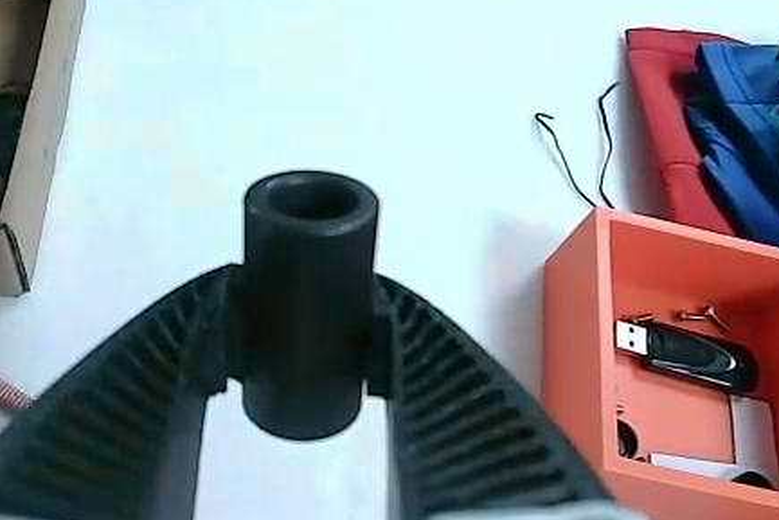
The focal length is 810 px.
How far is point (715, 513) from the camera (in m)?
0.277
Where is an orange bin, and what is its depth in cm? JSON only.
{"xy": [585, 358], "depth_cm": 28.5}
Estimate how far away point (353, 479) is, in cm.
28.8
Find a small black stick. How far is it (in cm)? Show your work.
Pixel: (684, 355)
Edges: (679, 375), (692, 334)
Size in the image = √((692 − 679)² + (375 − 334)²) = 43 px
Real size ≈ 1.8 cm
Depth = focal length × real size ÷ size in the image = 810 × 1.8 ÷ 43 = 33.9 cm
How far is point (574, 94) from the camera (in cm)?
40.3
